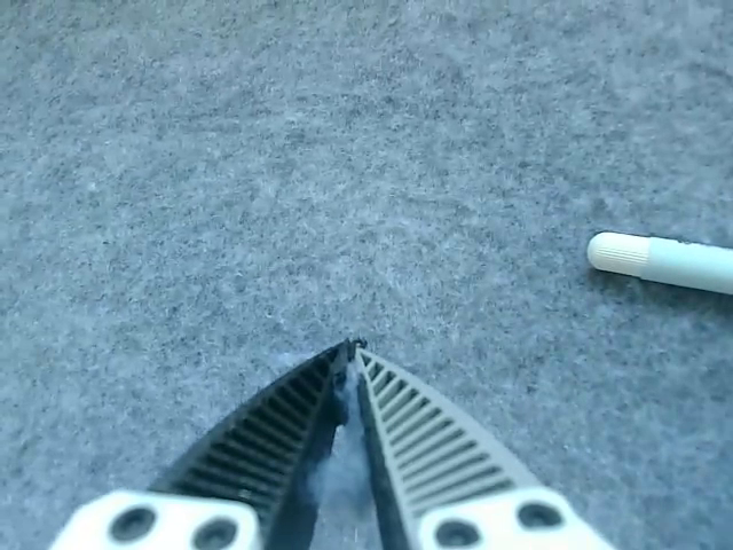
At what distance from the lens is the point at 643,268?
14.9 cm

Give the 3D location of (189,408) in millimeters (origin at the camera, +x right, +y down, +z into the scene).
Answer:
(-59, 40, 169)

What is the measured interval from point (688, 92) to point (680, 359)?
90 millimetres

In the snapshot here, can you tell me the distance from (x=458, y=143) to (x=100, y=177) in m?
0.14

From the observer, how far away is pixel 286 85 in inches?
8.19

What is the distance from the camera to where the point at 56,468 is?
0.17 meters

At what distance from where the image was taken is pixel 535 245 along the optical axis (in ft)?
0.54

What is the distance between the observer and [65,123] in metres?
0.23

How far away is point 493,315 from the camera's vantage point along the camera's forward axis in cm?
15.8

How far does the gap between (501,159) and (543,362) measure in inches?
2.76

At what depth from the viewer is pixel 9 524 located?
16.9cm

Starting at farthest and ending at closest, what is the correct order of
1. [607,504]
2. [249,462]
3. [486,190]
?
1. [486,190]
2. [607,504]
3. [249,462]

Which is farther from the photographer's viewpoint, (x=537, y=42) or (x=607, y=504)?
(x=537, y=42)

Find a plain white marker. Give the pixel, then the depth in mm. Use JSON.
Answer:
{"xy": [664, 261], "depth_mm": 146}

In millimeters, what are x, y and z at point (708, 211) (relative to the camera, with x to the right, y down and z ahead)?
(101, -23, 156)

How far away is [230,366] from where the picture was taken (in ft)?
0.56

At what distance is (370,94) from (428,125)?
1.09 inches

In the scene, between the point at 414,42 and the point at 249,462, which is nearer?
the point at 249,462
